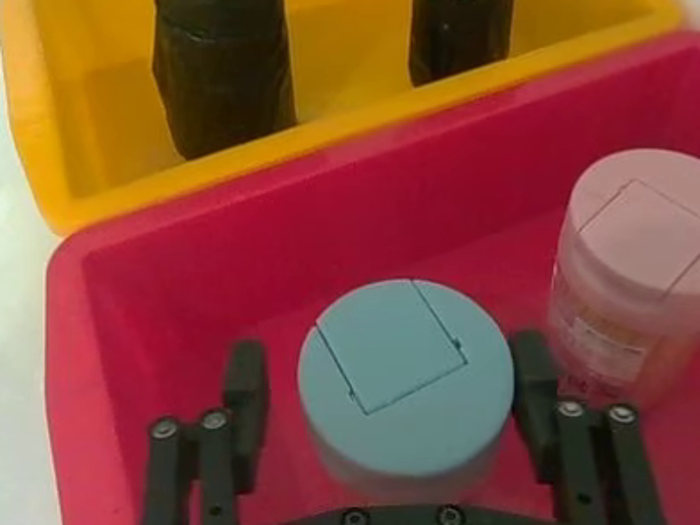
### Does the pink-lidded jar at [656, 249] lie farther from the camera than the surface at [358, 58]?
No

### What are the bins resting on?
A pale surface

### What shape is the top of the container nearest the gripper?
It is round.

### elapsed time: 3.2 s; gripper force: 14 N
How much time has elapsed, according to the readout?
The elapsed time is 3.2 s.

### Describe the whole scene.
A dark gripper is reaching into a red bin, with its two fingers on either side of a container with a light blue lid. Another container with a pink lid is to the right in the same bin. Behind it is a yellow bin holding two dark objects.

